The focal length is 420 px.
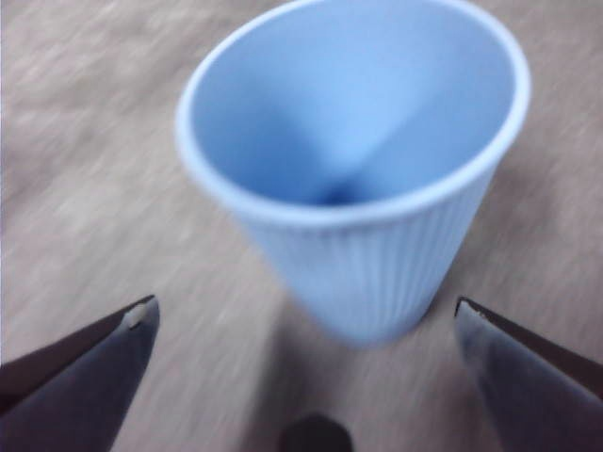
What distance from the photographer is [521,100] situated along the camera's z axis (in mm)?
90

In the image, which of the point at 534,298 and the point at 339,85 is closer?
the point at 339,85

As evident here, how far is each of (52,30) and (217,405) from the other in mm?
380

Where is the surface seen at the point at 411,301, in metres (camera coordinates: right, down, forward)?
(0.032, 0.024, 0.134)

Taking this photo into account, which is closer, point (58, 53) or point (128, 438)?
point (128, 438)

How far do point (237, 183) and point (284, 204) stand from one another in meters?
0.035

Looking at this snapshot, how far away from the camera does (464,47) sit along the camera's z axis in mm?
110

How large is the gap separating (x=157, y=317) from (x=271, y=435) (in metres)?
0.069

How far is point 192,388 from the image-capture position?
6.97 inches

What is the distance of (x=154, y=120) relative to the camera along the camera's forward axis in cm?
28.4

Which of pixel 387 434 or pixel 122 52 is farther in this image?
pixel 122 52

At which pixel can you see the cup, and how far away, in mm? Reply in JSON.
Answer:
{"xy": [358, 188], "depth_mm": 173}

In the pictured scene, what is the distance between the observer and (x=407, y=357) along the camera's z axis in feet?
0.555

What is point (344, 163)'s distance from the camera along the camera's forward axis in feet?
0.543

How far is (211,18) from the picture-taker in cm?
34.5

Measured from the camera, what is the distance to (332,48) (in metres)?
0.132

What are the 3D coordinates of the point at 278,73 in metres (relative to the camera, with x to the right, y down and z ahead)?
(-0.010, -0.047, 0.132)

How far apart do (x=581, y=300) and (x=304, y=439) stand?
0.397 feet
